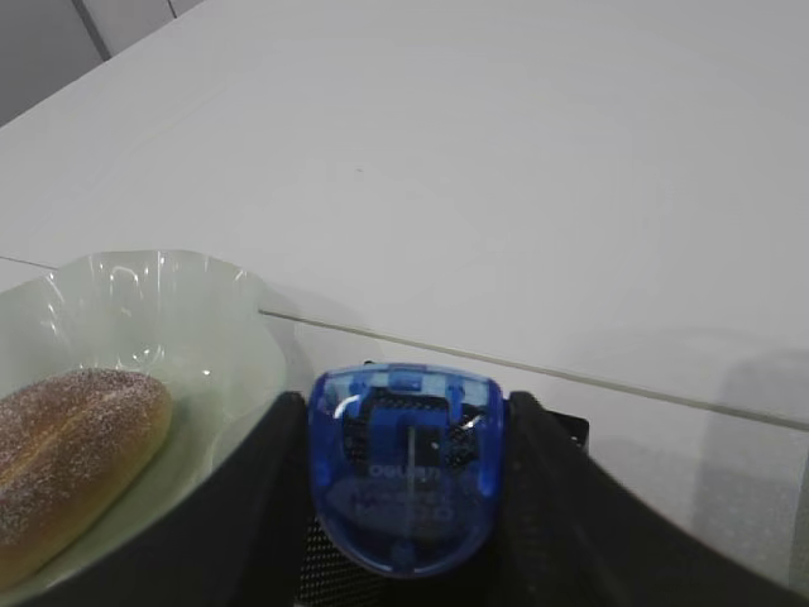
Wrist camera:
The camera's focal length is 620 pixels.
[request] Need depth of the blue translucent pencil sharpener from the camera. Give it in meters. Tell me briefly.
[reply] Close to 0.107 metres.
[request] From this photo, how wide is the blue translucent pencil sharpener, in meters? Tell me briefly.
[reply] 0.033 metres wide.
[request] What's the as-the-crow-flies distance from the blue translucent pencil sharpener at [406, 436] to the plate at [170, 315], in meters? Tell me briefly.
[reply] About 0.285 metres, straight-line.
